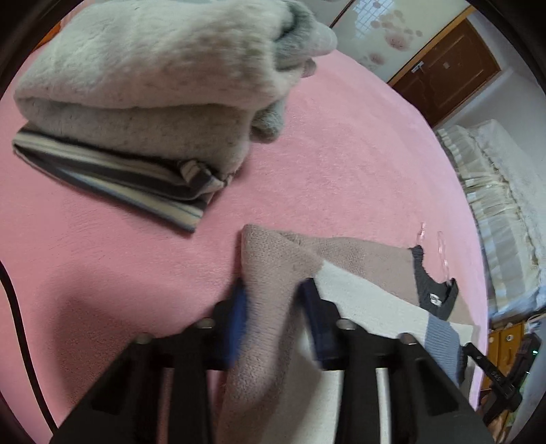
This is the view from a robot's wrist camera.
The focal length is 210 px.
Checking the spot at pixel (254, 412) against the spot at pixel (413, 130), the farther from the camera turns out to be the spot at pixel (413, 130).
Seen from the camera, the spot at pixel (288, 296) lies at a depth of 4 in.
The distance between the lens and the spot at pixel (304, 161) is 7 in.
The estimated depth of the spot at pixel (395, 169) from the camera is 11 in.
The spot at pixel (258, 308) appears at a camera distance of 4 in.
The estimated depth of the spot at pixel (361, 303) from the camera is 5 in.
